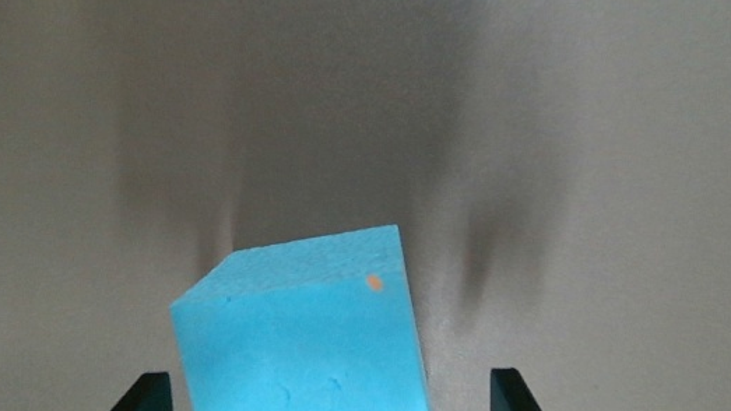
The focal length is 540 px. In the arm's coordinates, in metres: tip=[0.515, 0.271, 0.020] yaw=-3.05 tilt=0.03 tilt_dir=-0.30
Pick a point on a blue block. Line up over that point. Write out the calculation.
Blue block: pixel (301, 351)
Spot straight below the gripper: (332, 376)
Gap right in the picture ≈ -0.004 m
Gap up in the picture ≈ 0.022 m
Picture right, in the arm's axes = (cos(yaw), sin(yaw)) = (cos(-3.05), sin(-3.05)) = (-0.996, -0.091)
Picture up, in the arm's axes = (-sin(yaw), cos(yaw)) = (0.091, -0.996)
Move = gap right * picture right + gap up * picture up = -0.004 * (-0.996, -0.091) + 0.022 * (0.091, -0.996) = (0.006, -0.022) m
Target = tip + move = (0.515, 0.271) + (0.006, -0.022) = (0.521, 0.249) m
Length of the move = sqrt(0.006^2 + (-0.022)^2) = 0.023 m
Lined up before moving (within 0.02 m)? 0.023 >= 0.02, so no
